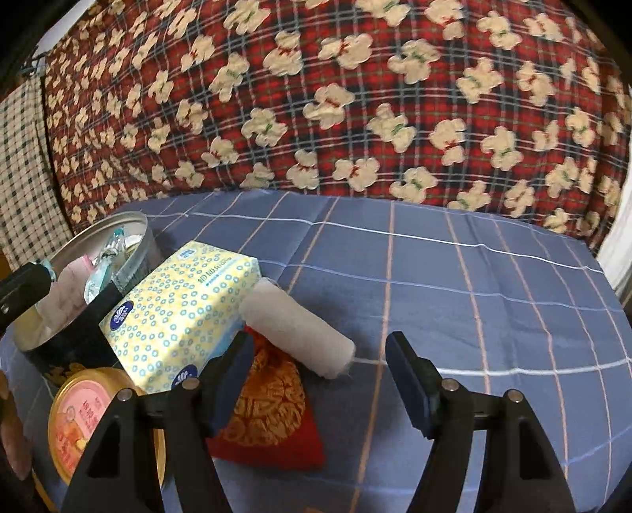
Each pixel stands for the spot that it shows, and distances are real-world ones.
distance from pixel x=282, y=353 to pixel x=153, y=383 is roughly 8.9 cm
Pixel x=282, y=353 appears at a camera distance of 15.2 cm.
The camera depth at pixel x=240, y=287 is 17.5 cm.
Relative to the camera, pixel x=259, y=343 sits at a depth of 15.6 cm.
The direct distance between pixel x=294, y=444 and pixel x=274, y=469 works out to 3.1 cm.
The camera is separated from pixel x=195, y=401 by 6.3 cm.
